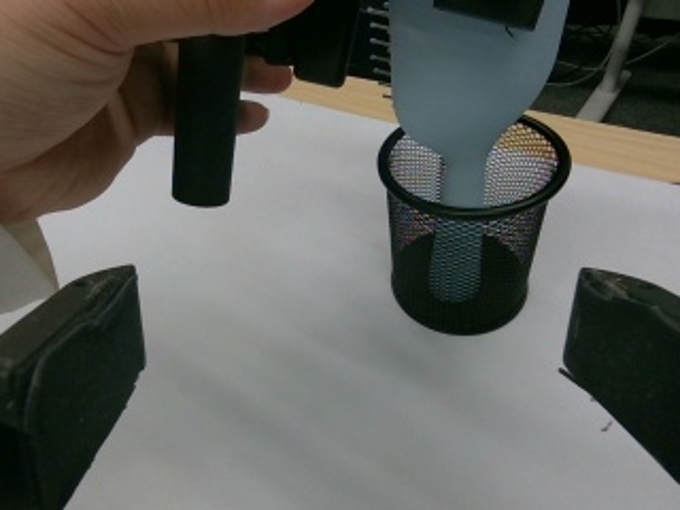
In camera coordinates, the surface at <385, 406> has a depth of 25 centimeters.
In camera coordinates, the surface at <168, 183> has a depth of 41 centimeters.
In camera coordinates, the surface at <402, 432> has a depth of 24 centimeters.
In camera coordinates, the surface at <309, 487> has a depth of 23 centimeters.
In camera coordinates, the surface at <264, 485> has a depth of 23 centimeters.
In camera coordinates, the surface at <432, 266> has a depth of 24 centimeters.
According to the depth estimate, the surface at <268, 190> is 39 centimeters from the camera.
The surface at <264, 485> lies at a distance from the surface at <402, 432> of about 7 centimeters.
